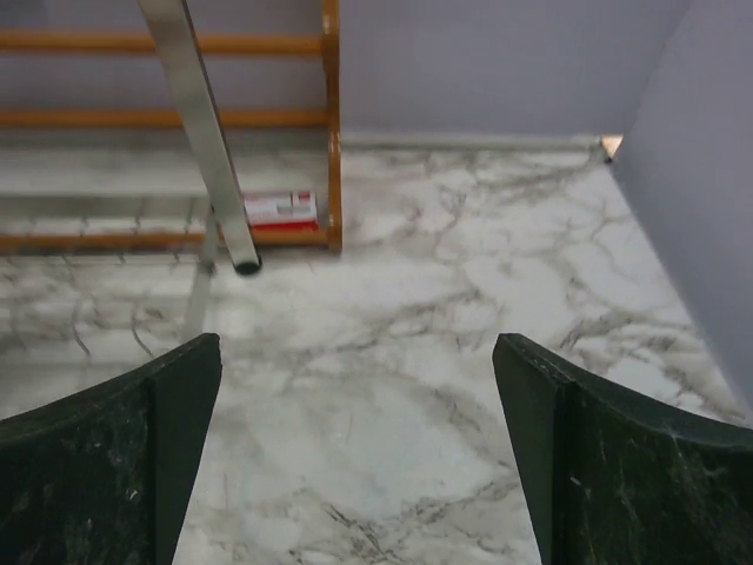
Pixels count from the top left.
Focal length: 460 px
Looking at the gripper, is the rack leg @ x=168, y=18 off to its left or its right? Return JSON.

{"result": "left"}

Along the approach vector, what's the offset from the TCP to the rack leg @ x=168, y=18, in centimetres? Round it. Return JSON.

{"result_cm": 16}

